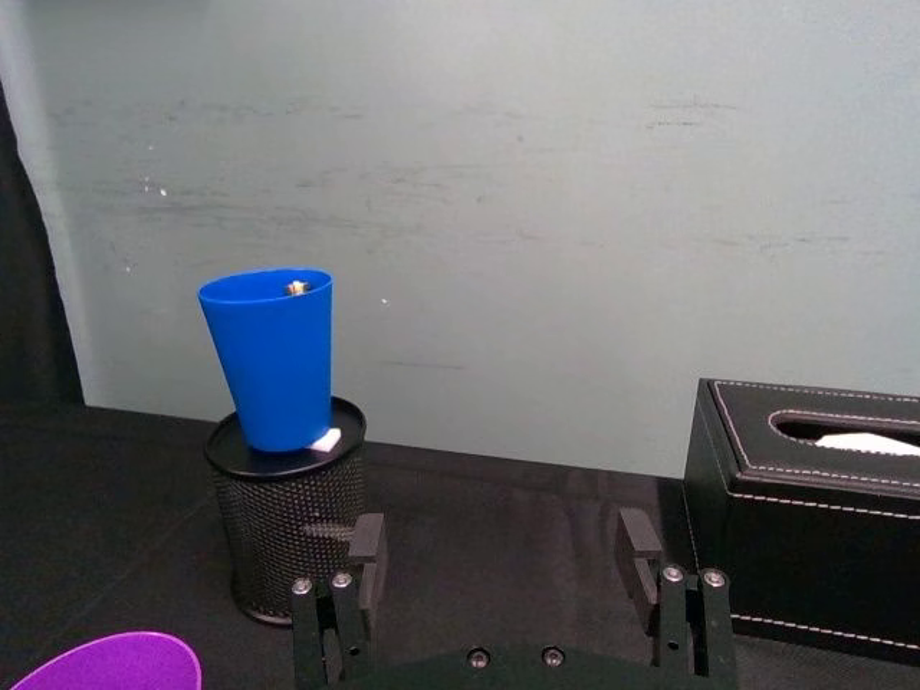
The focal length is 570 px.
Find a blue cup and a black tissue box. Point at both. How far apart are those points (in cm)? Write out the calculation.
Blue cup: pixel (273, 334), depth ≈ 24.9 cm
Black tissue box: pixel (810, 525), depth ≈ 26.9 cm
Offset in the image plane ≈ 26.6 cm
Depth offset = 26.9 - 24.9 = 2.0 cm
Distance = √(offset in the image plane² + depth offset²) = √(26.6² + 2.0²) = 26.7 cm
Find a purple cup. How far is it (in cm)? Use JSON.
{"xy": [125, 660], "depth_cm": 22.0}
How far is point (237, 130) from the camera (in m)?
0.739
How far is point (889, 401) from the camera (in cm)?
35.0
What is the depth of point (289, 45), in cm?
68.9
